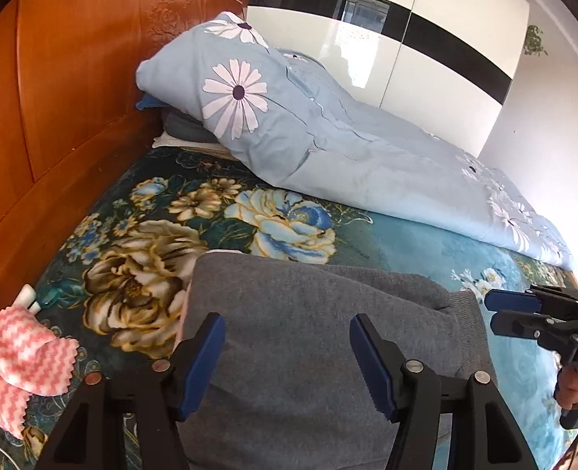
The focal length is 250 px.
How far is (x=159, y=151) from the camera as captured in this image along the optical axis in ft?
1.673

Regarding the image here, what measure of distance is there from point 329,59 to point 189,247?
1.560 metres

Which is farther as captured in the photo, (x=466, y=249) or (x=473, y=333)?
(x=466, y=249)

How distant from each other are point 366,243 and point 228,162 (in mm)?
344

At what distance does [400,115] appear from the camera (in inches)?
59.60

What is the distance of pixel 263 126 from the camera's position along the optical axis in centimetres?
41.8

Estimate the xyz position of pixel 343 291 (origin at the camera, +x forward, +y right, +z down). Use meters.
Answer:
(0.178, 0.040, 0.041)

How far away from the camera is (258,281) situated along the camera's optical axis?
181mm

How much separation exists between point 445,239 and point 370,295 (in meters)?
0.468

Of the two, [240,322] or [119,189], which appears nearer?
[240,322]

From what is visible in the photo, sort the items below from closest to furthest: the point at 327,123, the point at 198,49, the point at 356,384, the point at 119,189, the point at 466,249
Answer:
the point at 356,384 < the point at 198,49 < the point at 119,189 < the point at 466,249 < the point at 327,123

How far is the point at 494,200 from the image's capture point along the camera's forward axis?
27.63 inches

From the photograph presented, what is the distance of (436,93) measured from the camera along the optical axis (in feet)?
4.415

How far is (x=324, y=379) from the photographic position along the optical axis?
0.137 meters

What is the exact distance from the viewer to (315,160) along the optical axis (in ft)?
1.598

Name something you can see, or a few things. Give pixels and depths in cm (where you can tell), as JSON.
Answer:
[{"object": "light-blue daisy duvet", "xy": [340, 148], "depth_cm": 57.3}, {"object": "pink-and-white zigzag cloth", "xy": [18, 354]}, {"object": "wooden headboard", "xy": [59, 128]}, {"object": "white plug", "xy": [28, 295]}, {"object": "grey knit sweater", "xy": [300, 309], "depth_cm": 16.5}]

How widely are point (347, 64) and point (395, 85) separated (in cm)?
36.2

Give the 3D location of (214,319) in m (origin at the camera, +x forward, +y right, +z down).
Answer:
(0.101, -0.033, 0.037)
